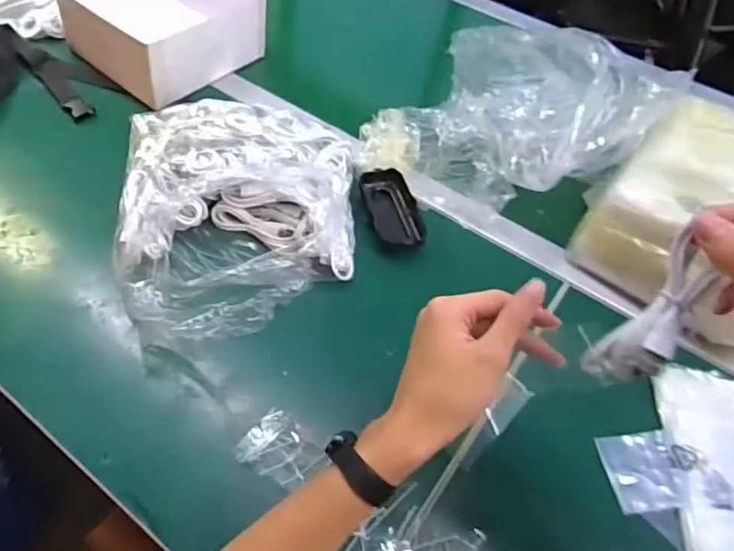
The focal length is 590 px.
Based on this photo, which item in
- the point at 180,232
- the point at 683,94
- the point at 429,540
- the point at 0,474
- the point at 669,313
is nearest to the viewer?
the point at 669,313

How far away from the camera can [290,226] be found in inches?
24.63

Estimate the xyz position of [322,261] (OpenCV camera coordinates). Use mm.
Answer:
(-48, -14, 595)

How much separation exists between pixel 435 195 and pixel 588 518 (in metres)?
0.362

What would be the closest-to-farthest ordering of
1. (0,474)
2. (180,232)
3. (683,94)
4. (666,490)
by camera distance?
(666,490)
(180,232)
(683,94)
(0,474)

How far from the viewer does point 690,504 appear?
516 mm

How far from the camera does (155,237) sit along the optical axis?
0.574 metres

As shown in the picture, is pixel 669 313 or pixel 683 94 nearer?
pixel 669 313

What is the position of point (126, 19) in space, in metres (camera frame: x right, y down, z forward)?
(-0.297, -0.316, 0.688)

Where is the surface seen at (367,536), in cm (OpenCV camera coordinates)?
(-0.2, 20.1, 46.2)

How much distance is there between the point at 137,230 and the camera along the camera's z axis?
570 mm

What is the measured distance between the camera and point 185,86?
0.723m

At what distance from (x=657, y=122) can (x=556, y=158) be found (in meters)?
0.156

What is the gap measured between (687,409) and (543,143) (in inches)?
11.37

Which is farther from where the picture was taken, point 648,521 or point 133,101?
point 133,101

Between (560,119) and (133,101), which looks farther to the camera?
(133,101)

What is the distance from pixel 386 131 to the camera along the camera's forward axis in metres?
0.700

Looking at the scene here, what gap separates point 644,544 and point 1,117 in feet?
2.703

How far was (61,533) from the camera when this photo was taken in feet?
3.319

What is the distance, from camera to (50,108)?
0.703 metres

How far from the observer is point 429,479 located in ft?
1.578

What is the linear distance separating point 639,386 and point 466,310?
0.260 m

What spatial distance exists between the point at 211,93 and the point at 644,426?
62.1 cm
